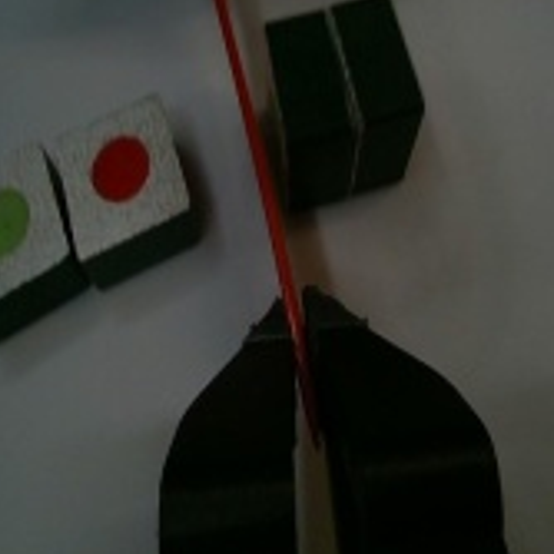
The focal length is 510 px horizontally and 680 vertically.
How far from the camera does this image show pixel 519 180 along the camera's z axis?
17.9cm

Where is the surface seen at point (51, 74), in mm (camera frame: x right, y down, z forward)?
(-89, -60, 201)

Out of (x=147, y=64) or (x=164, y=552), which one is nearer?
(x=164, y=552)

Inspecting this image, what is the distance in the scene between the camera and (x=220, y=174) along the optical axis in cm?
17.9

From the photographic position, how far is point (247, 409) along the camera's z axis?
0.086 m

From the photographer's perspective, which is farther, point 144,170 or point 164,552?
point 144,170

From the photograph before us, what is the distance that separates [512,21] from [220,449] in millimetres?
186

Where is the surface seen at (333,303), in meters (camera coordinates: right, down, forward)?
(0.014, 0.005, 0.122)

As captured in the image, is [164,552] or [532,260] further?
[532,260]

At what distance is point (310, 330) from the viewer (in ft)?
0.386

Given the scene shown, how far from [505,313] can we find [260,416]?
0.113 m

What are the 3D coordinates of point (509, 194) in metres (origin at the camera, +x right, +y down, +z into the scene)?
(0.083, -0.022, 0.178)

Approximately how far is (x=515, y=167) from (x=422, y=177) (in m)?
0.034

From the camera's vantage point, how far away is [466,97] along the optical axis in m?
0.190

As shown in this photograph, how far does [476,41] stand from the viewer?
19.7 cm

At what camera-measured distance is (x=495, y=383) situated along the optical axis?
160mm

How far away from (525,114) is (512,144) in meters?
0.012

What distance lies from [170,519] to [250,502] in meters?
0.011

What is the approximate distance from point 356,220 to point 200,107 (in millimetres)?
65

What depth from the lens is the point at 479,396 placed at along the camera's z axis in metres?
0.159

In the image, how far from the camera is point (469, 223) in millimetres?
176
